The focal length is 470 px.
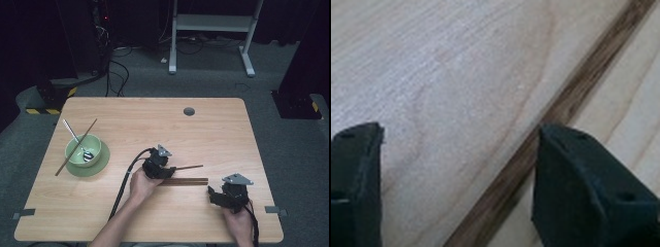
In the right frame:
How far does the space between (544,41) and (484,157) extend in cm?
4.0

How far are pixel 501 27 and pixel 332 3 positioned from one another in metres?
0.049

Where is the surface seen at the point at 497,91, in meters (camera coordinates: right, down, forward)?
(0.000, -0.009, 0.126)

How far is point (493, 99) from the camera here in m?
0.125

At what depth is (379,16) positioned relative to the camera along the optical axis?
0.423 ft

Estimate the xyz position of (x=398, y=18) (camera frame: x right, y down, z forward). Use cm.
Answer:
(-2.8, -3.0, 13.0)

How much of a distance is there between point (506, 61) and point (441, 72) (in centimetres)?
1.8

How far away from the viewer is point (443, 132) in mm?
118

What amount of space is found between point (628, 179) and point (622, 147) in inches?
1.94

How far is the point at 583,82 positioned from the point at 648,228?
0.214 ft

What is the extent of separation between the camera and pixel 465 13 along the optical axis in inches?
5.31

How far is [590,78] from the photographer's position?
0.438 ft

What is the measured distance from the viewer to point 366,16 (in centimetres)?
12.8

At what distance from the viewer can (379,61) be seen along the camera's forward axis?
123mm

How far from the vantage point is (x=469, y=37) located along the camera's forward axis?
132 millimetres

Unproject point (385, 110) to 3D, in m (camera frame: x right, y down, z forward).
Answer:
(-0.028, -0.003, 0.117)

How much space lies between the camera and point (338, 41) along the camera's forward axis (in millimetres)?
123

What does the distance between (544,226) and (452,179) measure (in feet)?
0.092
